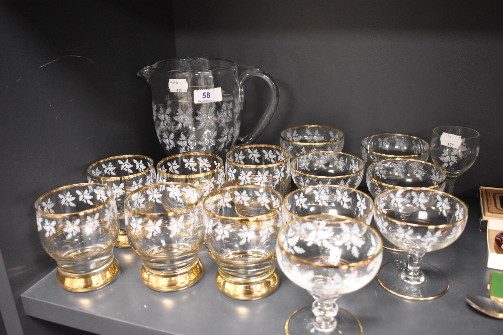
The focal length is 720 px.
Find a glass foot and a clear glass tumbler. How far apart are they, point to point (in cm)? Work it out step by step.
Glass foot: pixel (413, 290), depth ~ 73.2 cm
Clear glass tumbler: pixel (243, 239), depth ~ 72.5 cm
Offset in the image plane ~ 18.0 cm
Depth offset = 73.2 - 72.5 = 0.7 cm
Distance = sqrt(offset in the image plane**2 + depth offset**2) = sqrt(18.0**2 + 0.7**2) = 18.0 cm
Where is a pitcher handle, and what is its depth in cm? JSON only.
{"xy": [269, 109], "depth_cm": 91.1}
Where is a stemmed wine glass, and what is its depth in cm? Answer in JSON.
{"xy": [418, 237], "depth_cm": 70.5}
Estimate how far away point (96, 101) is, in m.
0.829
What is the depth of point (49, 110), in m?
0.760
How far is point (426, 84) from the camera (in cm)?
87.6
